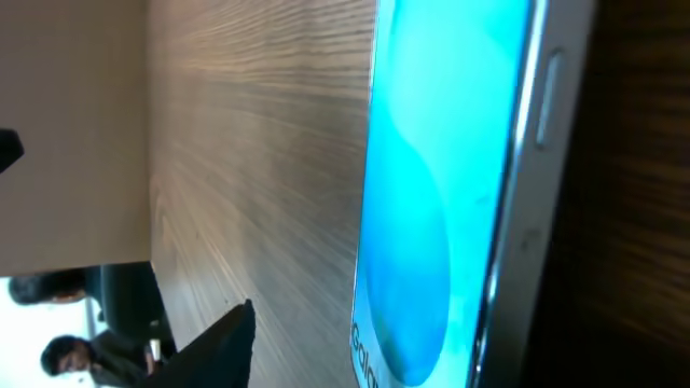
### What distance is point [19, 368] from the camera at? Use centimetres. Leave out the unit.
220.4

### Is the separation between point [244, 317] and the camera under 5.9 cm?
no

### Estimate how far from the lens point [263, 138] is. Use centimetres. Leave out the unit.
19.4

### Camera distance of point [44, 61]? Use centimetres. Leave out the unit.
59.2

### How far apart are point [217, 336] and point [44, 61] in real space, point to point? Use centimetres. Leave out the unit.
75.4

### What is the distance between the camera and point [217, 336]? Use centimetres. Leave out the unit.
7.2

